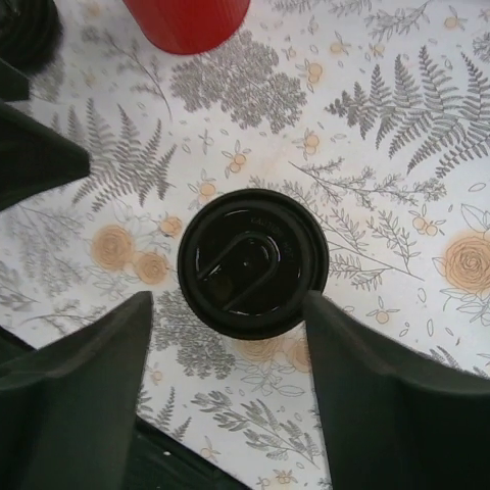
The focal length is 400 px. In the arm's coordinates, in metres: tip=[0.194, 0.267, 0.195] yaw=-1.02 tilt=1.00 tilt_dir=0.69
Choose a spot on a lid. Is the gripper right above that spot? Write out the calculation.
Lid: pixel (254, 250)
Going straight down, the gripper lands at: (257, 299)
Offset right in the picture ~ -0.001 m
Offset up in the picture ~ 0.027 m
Picture right, in the arm's axes = (cos(yaw), sin(yaw)) = (cos(-1.02), sin(-1.02)) = (0.523, -0.852)
Picture up, in the arm's axes = (-sin(yaw), cos(yaw)) = (0.852, 0.523)
Move = offset right * picture right + offset up * picture up = -0.001 * (0.523, -0.852) + 0.027 * (0.852, 0.523) = (0.022, 0.015) m
New position = tip + move = (0.194, 0.267) + (0.022, 0.015) = (0.216, 0.282) m
Length of the move = sqrt(0.022**2 + 0.015**2) = 0.027 m
Lined up (within 0.02 m)? 0.027 >= 0.02, so no
